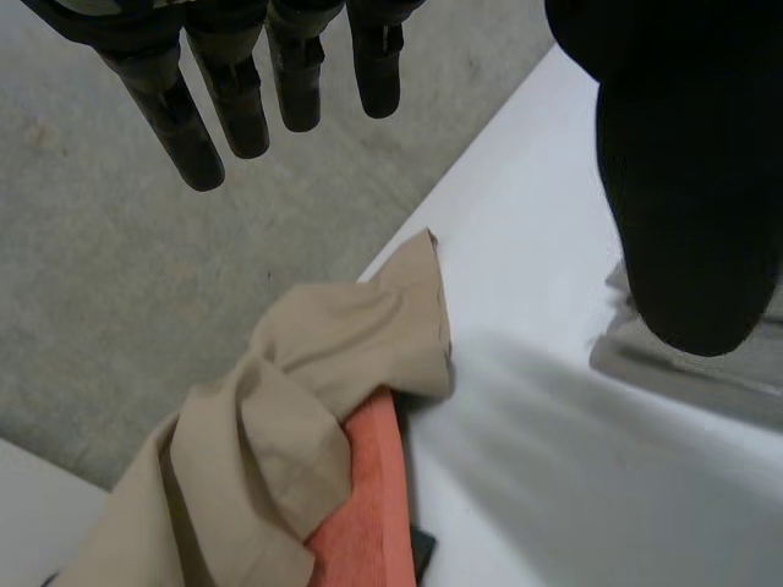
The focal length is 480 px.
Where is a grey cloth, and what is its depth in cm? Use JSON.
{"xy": [685, 366], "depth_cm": 22.6}
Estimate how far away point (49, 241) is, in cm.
57.0
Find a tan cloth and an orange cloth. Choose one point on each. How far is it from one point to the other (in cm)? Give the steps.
Tan cloth: pixel (307, 415), depth ≈ 29.9 cm
Orange cloth: pixel (366, 489), depth ≈ 29.1 cm
Gap across the image ≈ 5.7 cm
Depth gap = 29.9 - 29.1 = 0.8 cm
Total distance = sqrt(gap across the image^2 + depth gap^2) = sqrt(5.7^2 + 0.8^2) = 5.8 cm
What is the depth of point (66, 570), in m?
0.23
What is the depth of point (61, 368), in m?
0.60
